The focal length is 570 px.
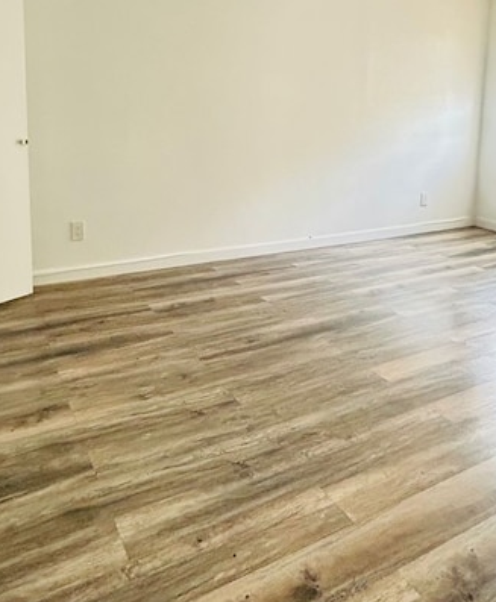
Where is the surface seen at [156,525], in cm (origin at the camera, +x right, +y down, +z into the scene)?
(-25, 62, 169)

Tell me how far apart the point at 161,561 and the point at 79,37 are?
3.00m

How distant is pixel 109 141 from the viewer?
11.9 feet

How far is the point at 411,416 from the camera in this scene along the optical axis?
88.2 inches

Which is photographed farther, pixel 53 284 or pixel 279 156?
pixel 279 156

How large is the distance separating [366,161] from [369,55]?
88 cm

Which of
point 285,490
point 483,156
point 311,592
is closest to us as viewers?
point 311,592

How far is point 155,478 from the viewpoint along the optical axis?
6.17 ft

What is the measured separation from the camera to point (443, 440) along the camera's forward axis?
2089 millimetres

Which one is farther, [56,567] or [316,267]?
[316,267]

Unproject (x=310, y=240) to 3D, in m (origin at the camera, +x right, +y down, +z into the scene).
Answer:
(0.52, -0.52, 4.70)

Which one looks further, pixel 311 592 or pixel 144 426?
pixel 144 426

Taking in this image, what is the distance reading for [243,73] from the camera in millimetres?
3970

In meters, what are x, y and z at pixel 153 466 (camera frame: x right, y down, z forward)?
(-0.30, 0.52, 1.94)

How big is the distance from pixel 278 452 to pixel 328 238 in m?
3.03

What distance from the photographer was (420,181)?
204 inches

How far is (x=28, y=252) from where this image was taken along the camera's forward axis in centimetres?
332

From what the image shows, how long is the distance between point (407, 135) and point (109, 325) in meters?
3.30

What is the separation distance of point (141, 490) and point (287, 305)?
1.76m

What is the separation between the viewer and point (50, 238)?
3.62 meters

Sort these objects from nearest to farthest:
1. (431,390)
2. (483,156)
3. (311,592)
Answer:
(311,592) → (431,390) → (483,156)

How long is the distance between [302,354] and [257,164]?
1972mm

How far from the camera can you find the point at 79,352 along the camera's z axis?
2731mm
